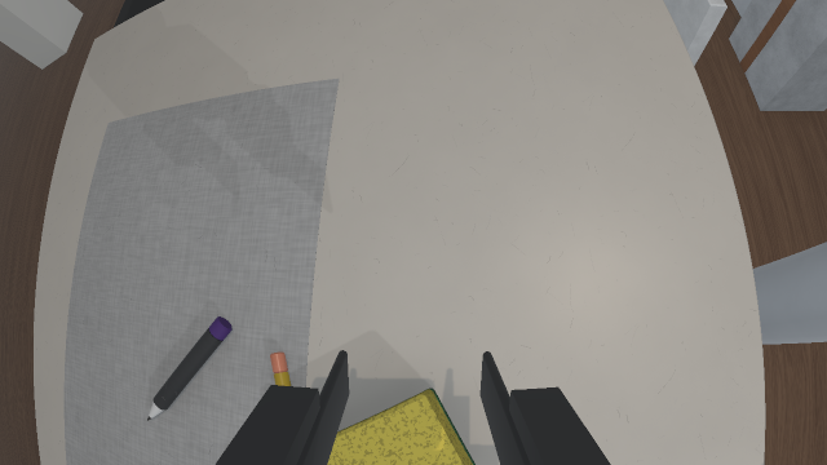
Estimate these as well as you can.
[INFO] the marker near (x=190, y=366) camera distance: 9.9 inches
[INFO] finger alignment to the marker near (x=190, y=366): 6.1 inches left and 2.0 inches down
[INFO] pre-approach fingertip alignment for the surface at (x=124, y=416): 9.4 inches left and 4.4 inches down
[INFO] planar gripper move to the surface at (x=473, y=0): 1.8 inches right and 8.5 inches up
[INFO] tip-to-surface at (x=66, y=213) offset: 14.5 inches left, 2.0 inches up and 7.7 inches forward
